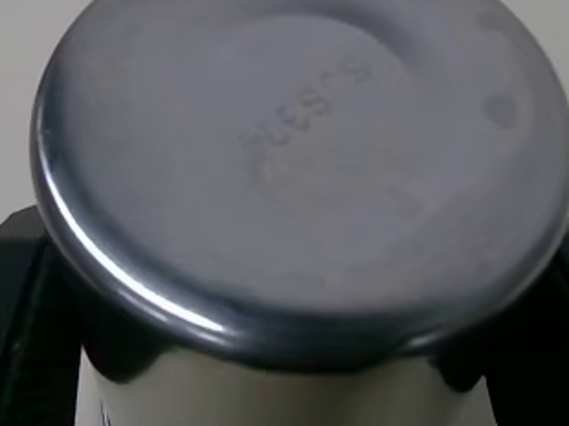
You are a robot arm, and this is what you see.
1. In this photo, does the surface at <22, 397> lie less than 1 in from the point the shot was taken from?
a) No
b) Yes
a
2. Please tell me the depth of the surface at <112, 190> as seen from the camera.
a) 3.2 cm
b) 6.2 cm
b
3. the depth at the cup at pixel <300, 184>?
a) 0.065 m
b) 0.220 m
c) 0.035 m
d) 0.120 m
a
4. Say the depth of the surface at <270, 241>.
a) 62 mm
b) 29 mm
a
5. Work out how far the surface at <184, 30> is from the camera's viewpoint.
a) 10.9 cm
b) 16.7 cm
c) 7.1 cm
c
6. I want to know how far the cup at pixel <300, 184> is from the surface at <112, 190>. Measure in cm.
1.6 cm.
